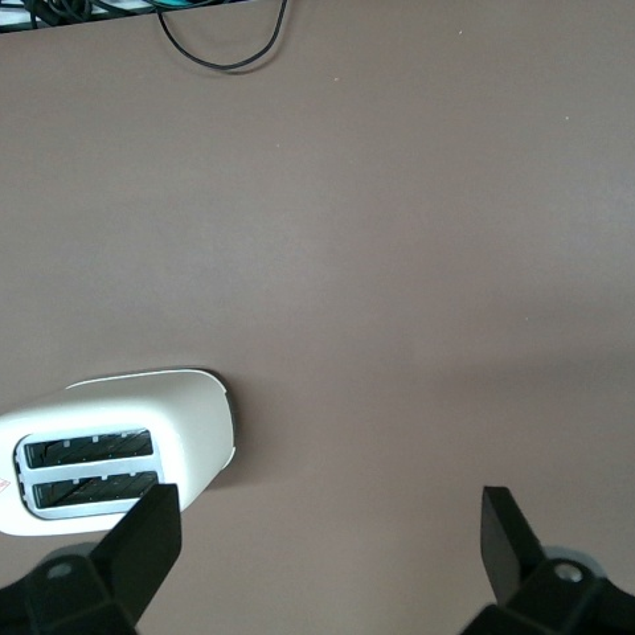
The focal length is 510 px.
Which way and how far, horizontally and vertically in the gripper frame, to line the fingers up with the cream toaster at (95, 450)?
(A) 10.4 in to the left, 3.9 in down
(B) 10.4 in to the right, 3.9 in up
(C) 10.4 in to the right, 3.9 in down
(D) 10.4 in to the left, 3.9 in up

A

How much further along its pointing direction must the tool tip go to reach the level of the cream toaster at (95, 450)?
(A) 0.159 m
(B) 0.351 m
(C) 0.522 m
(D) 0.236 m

B

